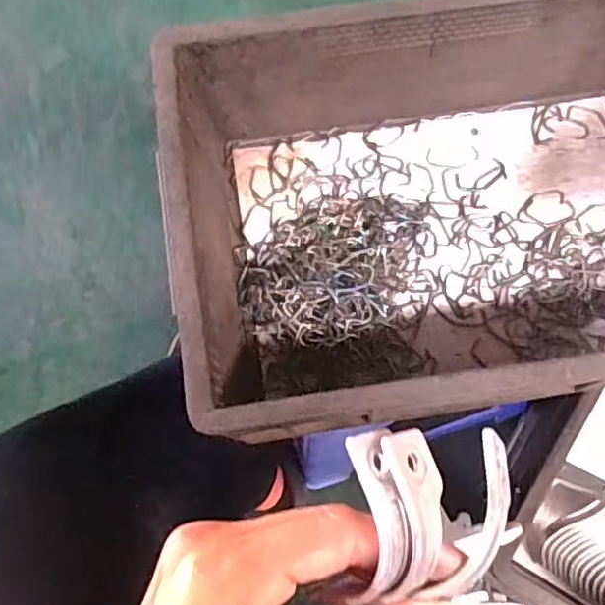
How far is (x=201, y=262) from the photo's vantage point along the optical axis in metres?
0.382

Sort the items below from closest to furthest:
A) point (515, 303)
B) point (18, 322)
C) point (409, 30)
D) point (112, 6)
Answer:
point (409, 30)
point (515, 303)
point (18, 322)
point (112, 6)

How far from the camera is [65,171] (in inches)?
31.90

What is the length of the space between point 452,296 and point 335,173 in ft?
0.423

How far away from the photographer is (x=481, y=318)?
464 mm

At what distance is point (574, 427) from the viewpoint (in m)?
0.461

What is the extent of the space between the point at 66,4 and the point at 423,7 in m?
0.626

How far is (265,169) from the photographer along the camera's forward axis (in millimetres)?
505

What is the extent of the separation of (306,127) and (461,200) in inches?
5.09

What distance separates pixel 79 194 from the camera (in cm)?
80.1

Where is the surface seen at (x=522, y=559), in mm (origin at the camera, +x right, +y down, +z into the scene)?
(191, 224, 534)

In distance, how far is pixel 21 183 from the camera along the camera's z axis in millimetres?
811

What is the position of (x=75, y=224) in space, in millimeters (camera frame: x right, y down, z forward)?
(-260, -89, 790)

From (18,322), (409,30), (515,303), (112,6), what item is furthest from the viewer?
(112,6)

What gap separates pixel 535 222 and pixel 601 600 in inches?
12.96

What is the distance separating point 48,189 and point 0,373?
22.1cm

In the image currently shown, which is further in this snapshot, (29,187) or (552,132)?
(29,187)

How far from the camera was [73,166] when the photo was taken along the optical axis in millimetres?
812

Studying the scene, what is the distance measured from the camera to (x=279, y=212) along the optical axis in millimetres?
493

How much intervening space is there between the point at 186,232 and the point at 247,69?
126mm

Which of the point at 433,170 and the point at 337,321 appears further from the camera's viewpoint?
the point at 433,170

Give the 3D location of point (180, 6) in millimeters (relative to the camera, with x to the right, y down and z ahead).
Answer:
(-151, -374, 869)

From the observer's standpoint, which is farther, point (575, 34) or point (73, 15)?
point (73, 15)
